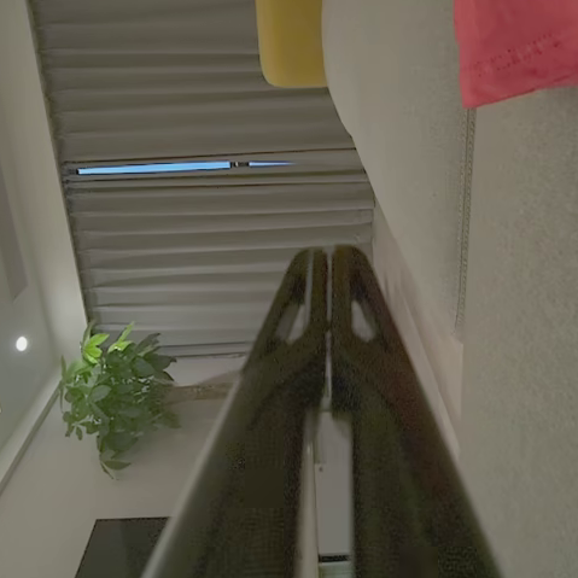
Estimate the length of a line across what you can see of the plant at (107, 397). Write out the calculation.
Real size ≈ 67.2 cm
Edge pixels: (67, 430), (161, 355)
Apparent size = √((161 - 67)² + (430 - 355)²) = 120 px
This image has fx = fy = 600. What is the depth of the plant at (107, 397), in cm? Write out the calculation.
Distance = focal length · real size / apparent size = 600 · 67.2 / 120 = 336.0 cm
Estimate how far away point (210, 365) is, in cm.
425.8
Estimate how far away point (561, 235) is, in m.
0.247
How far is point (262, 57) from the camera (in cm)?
287.1
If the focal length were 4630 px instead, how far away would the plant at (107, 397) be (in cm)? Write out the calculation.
Distance = focal length · real size / apparent size = 4630 · 67.2 / 120 = 2592.8 cm
